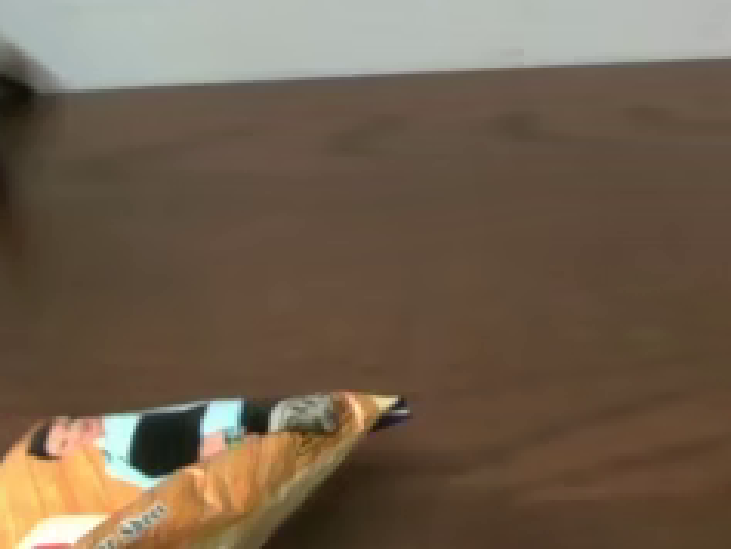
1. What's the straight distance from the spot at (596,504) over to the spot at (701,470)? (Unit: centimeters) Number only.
3.8
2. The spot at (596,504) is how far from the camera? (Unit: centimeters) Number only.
31.2
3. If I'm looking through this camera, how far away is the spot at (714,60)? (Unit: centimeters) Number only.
59.4
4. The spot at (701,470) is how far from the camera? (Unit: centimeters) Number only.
32.3
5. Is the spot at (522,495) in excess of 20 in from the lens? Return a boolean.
False
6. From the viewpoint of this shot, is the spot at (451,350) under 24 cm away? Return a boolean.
False
